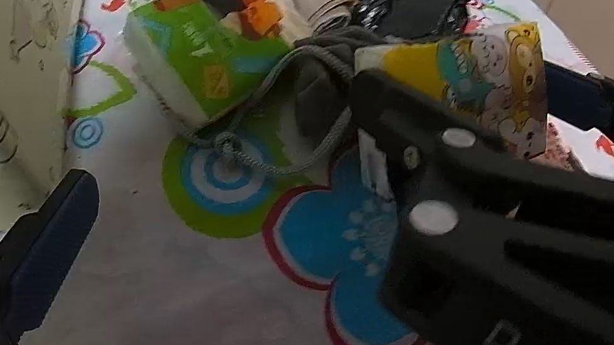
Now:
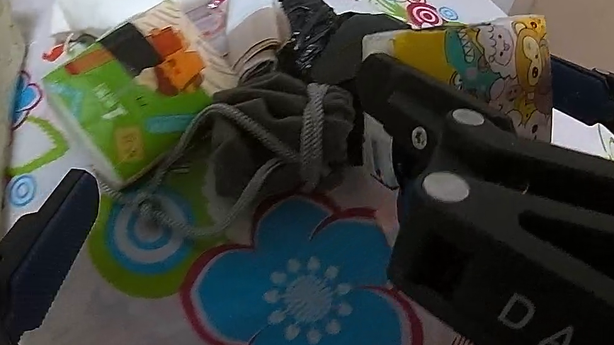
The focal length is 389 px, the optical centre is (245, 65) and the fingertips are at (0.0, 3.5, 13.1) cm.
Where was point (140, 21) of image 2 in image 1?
out of view
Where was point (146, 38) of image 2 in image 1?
out of view
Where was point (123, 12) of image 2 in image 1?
out of view
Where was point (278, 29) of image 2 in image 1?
out of view
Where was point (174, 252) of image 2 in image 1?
[255, 192]
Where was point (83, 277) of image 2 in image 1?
[159, 219]
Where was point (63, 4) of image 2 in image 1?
out of view
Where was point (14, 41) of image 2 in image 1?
out of view
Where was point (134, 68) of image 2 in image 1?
[219, 12]
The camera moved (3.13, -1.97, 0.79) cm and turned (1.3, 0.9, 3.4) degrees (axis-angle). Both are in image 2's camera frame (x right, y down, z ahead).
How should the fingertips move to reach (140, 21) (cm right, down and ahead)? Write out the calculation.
Same point in image 1: out of view, so can't triangulate
Depth: about 16.6 cm
Right of the camera = (x - centre x) * depth / focal length = (140 - 245) * 16.6 / 389 = -4.5 cm
Down from the camera = (y - centre y) * depth / focal length = (21 - 65) * 16.6 / 389 = -1.9 cm
Offset = (right, down, depth) - fingertips = (-4.5, -1.9, 16.6) - (0.0, 3.5, 13.1) = (-4.5, -5.4, 3.5) cm
If I closed now, would that point be between the fingertips? no
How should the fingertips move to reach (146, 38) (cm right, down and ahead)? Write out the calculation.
Same point in image 1: out of view, so can't triangulate
Depth: about 16.4 cm
Right of the camera = (x - centre x) * depth / focal length = (146 - 245) * 16.4 / 389 = -4.2 cm
Down from the camera = (y - centre y) * depth / focal length = (38 - 65) * 16.4 / 389 = -1.1 cm
Offset = (right, down, depth) - fingertips = (-4.2, -1.1, 16.4) - (0.0, 3.5, 13.1) = (-4.2, -4.6, 3.3) cm
If I closed now, would that point be between the fingertips? no
